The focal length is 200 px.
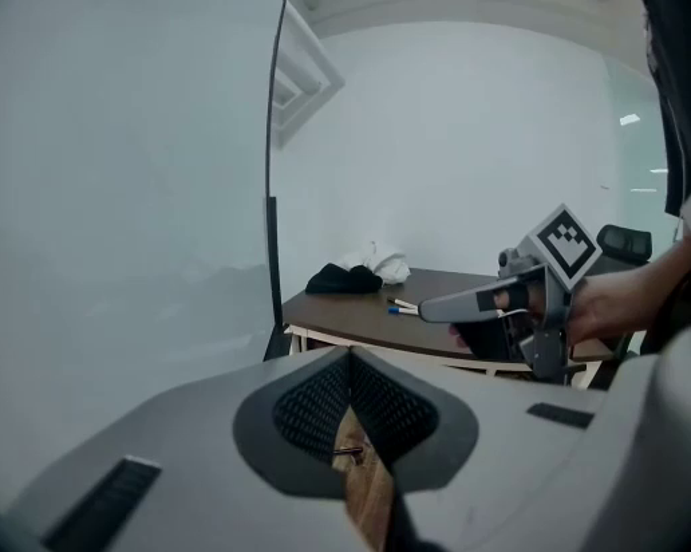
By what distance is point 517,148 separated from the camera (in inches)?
32.67

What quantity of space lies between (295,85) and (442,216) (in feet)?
4.373

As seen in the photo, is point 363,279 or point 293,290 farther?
point 293,290

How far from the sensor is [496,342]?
20.2cm

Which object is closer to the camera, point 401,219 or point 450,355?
point 450,355

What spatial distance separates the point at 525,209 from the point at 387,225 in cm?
86.8

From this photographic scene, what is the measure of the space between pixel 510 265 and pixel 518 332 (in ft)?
0.238

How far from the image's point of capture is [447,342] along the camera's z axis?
567mm

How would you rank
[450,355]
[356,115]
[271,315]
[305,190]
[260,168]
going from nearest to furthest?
1. [260,168]
2. [271,315]
3. [450,355]
4. [356,115]
5. [305,190]

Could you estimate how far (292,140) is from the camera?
1255 millimetres

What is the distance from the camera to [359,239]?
52.01 inches

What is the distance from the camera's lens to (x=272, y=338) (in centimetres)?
45.2

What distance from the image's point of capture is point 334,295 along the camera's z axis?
0.874 m

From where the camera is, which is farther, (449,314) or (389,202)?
(389,202)

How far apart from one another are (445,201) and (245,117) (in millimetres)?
1140

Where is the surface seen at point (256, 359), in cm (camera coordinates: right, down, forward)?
(-16.5, 16.1, 35.4)

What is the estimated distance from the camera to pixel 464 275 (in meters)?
1.120

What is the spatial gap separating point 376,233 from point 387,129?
2.215ft

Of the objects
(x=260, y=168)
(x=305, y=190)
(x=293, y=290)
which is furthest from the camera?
(x=293, y=290)

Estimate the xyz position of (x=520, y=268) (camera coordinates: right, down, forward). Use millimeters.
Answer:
(174, -2, 166)

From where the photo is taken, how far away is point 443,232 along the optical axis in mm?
1138

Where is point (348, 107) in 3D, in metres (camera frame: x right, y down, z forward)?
(0.027, -1.106, 1.064)

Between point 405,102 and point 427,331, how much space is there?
1.288 metres
